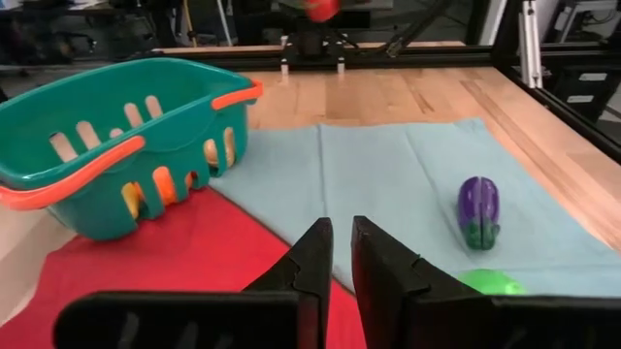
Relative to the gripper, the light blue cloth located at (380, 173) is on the right.
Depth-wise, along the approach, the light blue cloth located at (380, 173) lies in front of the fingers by 22.5 cm.
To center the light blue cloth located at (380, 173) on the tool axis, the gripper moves 6.2 cm right and 5.6 cm down.
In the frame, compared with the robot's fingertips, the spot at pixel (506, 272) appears lower.
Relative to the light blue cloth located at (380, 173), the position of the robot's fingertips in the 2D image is lower.
